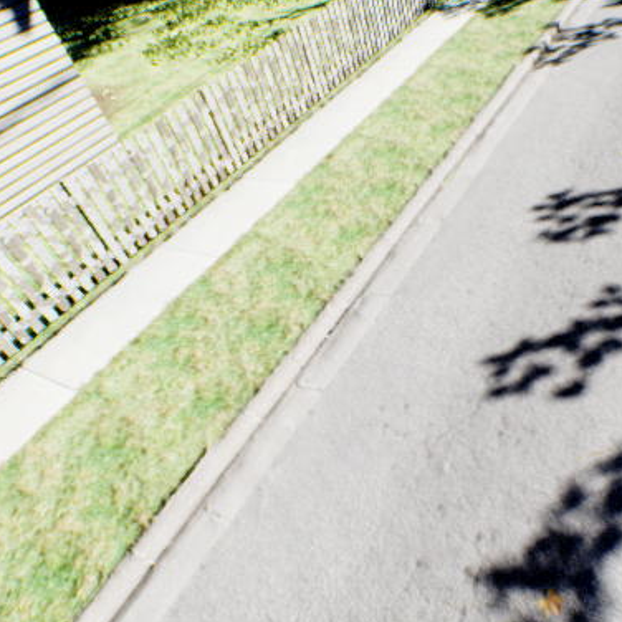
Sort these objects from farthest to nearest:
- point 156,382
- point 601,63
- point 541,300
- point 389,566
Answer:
1. point 601,63
2. point 156,382
3. point 541,300
4. point 389,566

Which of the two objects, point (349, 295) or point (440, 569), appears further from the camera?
point (349, 295)

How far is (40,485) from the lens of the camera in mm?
4960

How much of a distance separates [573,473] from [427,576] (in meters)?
1.25

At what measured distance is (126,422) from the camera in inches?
205

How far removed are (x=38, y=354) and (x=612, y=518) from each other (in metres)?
6.10

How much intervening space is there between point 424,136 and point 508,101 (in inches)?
63.7

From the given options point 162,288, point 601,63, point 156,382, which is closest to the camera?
point 156,382

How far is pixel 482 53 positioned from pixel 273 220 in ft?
18.2

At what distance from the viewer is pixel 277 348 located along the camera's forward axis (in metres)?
5.32

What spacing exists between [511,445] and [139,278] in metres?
5.14

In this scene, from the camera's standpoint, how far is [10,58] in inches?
356

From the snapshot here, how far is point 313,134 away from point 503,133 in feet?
10.3

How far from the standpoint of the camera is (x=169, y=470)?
4.60 metres

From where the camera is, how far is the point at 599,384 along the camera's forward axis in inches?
154

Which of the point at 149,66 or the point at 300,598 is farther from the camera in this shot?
the point at 149,66

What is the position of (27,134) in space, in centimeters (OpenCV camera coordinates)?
(-441, -277, 939)

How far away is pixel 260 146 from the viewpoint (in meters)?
9.22

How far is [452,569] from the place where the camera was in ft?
10.8

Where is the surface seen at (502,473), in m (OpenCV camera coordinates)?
(1.40, 1.20, 3.65)

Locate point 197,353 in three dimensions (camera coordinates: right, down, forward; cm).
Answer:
(-111, 45, 565)

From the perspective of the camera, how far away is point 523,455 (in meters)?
3.70
